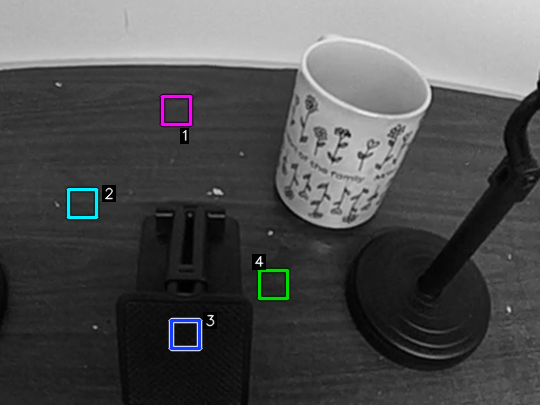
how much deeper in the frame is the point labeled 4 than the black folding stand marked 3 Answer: Around 98 mm, I think.
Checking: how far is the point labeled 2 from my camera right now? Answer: 344 mm from the camera.
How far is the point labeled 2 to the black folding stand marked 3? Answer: Looks like 171 mm.
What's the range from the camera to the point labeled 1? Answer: 423 mm.
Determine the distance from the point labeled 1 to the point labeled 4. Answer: It comes to 196 mm.
